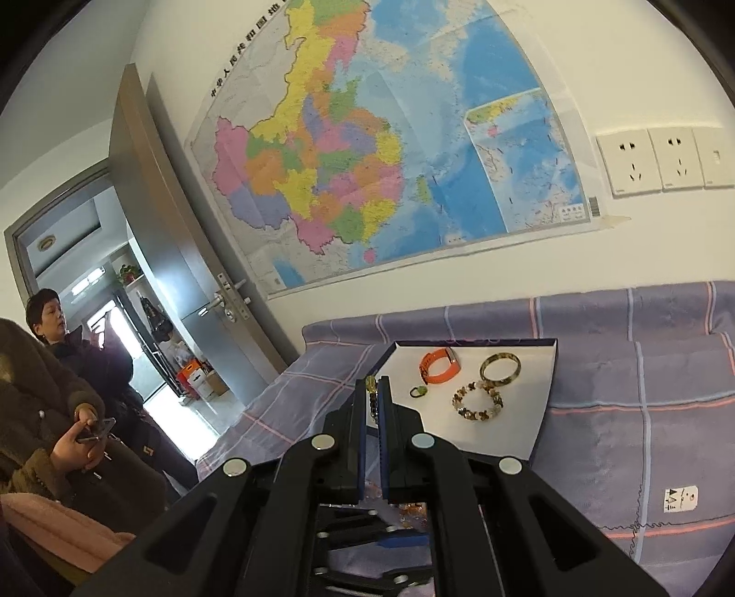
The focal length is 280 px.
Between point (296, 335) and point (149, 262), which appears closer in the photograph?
point (296, 335)

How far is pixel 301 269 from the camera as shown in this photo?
0.71m

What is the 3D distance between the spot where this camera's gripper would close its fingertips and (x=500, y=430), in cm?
24.3

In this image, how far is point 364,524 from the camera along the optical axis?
21.4 cm

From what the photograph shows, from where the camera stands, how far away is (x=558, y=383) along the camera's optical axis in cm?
29.4

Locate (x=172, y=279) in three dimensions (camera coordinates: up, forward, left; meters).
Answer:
(0.170, 1.025, 0.875)

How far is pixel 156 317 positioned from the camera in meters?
2.91

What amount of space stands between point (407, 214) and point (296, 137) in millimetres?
282

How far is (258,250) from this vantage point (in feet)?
2.56

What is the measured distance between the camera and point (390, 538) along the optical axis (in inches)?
7.50

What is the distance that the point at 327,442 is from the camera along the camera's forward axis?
0.250 ft

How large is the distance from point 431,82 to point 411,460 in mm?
440

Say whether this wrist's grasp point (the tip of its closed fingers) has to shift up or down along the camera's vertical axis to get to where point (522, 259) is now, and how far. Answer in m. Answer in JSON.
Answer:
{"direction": "up", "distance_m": 0.128}

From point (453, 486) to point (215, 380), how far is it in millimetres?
3346

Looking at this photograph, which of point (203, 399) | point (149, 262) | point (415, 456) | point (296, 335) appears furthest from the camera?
point (203, 399)

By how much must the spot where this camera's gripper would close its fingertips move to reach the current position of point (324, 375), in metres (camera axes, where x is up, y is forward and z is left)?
(-0.087, 0.463, 0.097)

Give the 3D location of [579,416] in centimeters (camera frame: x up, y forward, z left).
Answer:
(-11.1, 23.9, -23.7)

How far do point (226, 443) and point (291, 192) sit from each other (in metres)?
0.58

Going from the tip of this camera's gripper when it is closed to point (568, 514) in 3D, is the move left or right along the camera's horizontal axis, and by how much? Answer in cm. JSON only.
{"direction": "right", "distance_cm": 4.7}

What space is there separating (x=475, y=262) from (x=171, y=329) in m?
3.80

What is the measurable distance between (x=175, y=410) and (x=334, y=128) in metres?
3.97

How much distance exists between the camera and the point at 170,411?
10.017 feet

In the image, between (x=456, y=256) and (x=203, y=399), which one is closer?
(x=456, y=256)

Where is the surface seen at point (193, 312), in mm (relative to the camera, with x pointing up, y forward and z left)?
(27, 1076, 780)

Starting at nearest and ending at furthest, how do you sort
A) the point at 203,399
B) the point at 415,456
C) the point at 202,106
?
the point at 415,456, the point at 202,106, the point at 203,399

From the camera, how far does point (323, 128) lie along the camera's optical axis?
1.398ft

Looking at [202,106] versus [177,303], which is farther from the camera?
[177,303]
